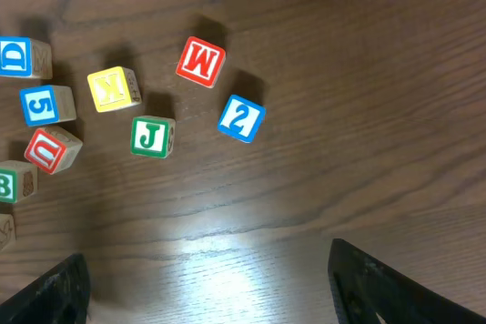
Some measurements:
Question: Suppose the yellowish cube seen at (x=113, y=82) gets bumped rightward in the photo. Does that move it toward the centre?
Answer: yes

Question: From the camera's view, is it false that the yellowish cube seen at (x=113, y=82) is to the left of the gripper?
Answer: no

